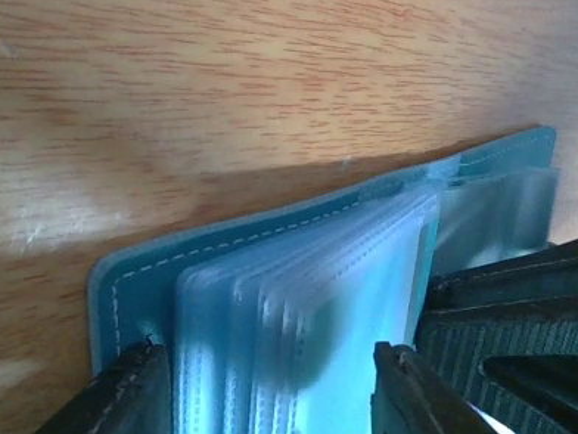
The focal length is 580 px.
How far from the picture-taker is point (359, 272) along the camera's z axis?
103 millimetres

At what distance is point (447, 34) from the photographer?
0.13 meters

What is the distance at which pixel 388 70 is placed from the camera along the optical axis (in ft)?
0.40

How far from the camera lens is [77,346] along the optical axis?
0.09 metres

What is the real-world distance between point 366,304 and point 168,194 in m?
0.04

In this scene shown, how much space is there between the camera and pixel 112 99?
0.262ft

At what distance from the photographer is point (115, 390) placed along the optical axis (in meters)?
0.08

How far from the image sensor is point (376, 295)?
11.3 centimetres

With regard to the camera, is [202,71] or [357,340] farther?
[357,340]

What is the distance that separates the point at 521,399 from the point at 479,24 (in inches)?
3.53

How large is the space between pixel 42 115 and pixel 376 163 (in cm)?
7.7

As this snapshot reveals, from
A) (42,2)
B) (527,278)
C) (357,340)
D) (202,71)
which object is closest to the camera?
(42,2)

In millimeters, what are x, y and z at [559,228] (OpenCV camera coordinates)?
(106, 4, 230)

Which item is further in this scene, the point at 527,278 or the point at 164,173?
the point at 527,278

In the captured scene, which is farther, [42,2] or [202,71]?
[202,71]

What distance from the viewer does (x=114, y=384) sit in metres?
0.08

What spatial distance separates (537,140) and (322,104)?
4.04 inches

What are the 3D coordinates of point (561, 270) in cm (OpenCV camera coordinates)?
(6.9, 1.3, 15.0)

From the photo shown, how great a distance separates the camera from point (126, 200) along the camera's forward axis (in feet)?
0.29

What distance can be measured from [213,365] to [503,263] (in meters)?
0.09

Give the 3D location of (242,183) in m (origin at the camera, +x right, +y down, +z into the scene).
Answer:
(-0.008, -0.006, 0.103)

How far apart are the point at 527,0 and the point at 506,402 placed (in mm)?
102

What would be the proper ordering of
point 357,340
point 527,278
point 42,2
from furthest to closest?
point 527,278
point 357,340
point 42,2
